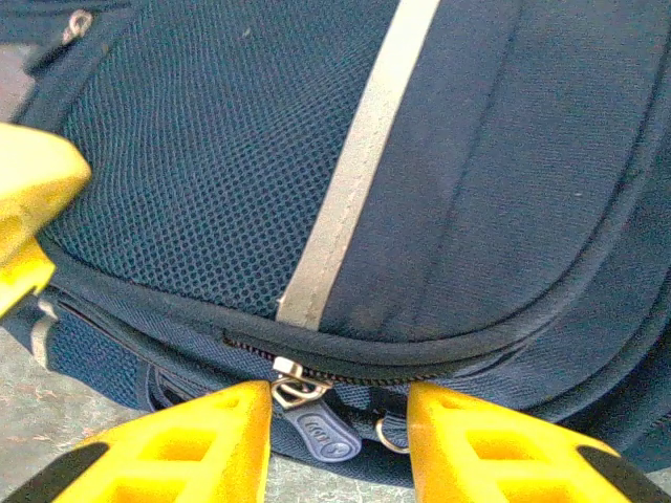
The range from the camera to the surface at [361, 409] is 11 cm.
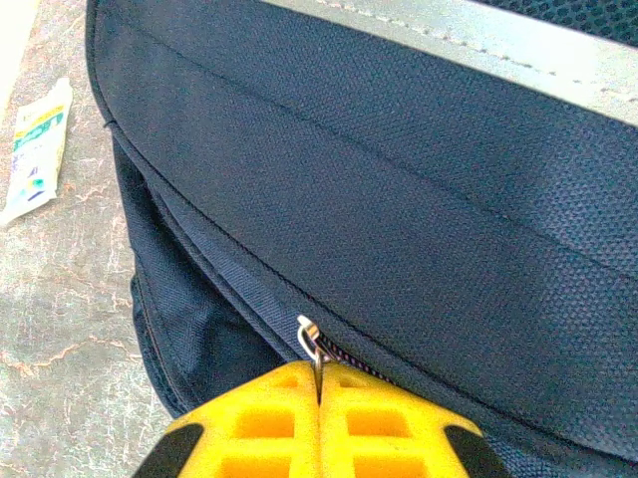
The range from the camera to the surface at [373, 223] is 8 cm.
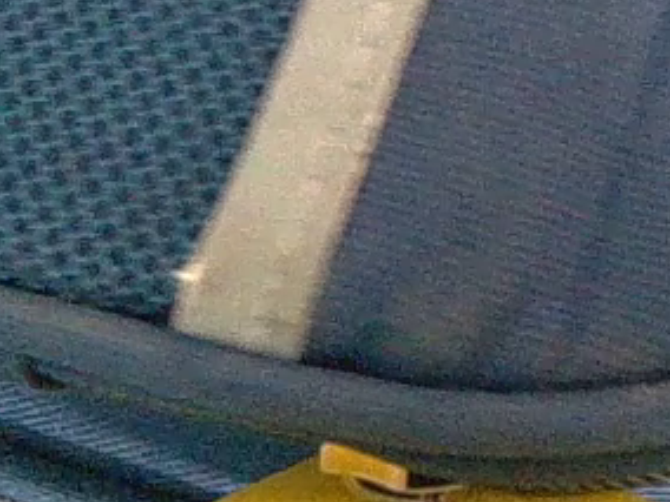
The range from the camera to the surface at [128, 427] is 9 cm.
